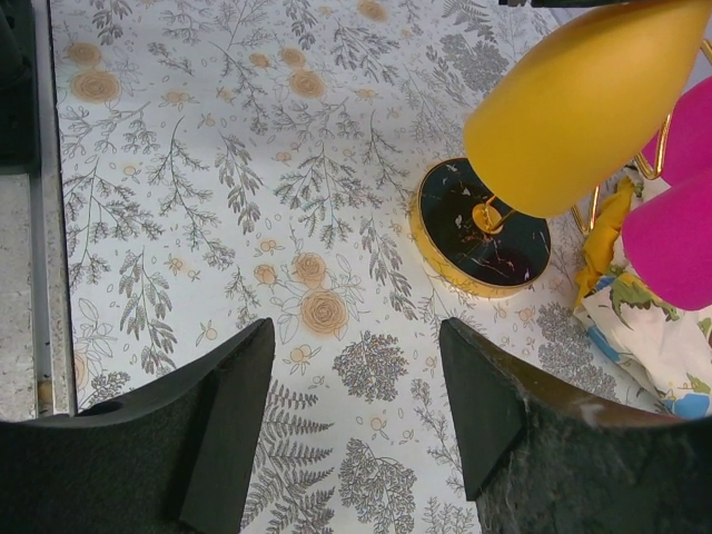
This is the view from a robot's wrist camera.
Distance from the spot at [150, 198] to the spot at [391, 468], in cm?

28.8

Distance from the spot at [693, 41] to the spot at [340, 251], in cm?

27.5

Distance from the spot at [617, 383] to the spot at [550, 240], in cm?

15.5

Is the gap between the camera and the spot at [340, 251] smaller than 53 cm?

Yes

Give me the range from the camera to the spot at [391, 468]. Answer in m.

0.325

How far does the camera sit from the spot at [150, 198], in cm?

35.8

